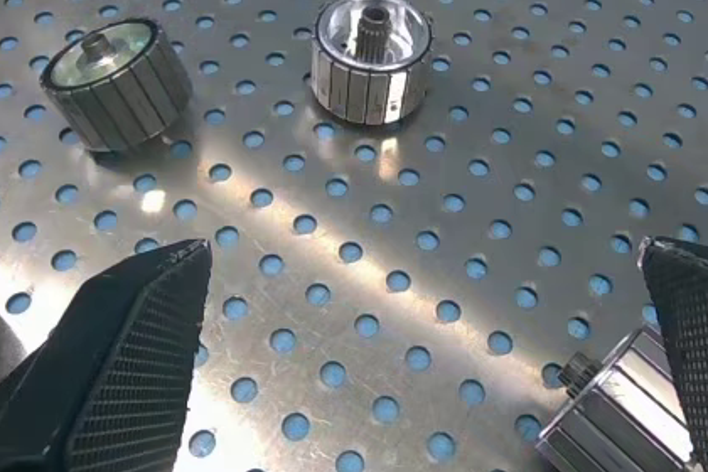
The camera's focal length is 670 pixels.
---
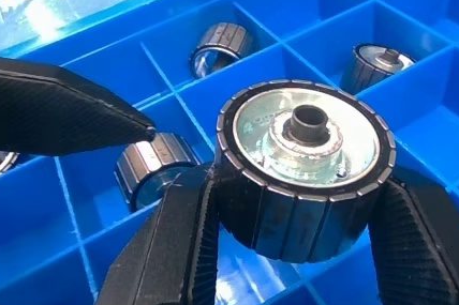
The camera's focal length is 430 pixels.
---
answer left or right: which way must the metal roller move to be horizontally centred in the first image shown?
Right

